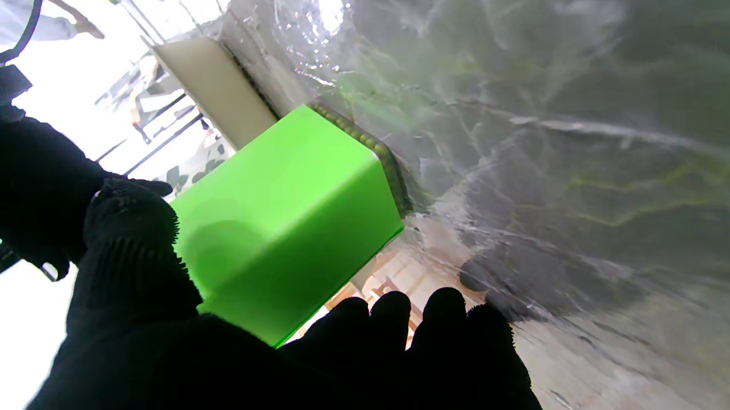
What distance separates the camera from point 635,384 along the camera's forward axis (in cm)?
9.1

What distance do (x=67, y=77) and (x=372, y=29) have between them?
1.856m

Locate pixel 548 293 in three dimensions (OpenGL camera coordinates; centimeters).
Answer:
(5.9, -2.6, -9.6)

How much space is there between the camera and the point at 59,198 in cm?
27.3

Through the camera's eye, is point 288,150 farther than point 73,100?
No

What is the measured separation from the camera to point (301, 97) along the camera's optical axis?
16.3 cm

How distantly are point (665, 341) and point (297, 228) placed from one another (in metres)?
0.101

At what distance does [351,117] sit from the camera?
126 mm

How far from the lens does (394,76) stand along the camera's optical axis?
0.082m

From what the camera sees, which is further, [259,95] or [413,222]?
[259,95]

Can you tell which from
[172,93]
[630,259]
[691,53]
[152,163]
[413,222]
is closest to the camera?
[691,53]

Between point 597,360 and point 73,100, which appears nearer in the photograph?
point 597,360

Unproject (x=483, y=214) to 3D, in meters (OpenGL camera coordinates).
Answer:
(0.039, -0.002, -0.095)

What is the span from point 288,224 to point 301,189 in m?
0.017

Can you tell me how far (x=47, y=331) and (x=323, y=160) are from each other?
3.554 ft

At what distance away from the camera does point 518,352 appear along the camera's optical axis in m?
0.168

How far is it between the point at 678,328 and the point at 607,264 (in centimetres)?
1.7

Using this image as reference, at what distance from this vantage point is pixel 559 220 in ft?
0.227

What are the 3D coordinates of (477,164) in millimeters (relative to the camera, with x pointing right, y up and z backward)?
(31, 11, -79)

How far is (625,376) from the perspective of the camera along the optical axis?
92 mm

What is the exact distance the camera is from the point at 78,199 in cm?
28.5

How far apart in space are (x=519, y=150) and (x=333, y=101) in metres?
0.085

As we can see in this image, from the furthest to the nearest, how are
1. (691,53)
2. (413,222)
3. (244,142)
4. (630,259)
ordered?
(244,142), (413,222), (630,259), (691,53)
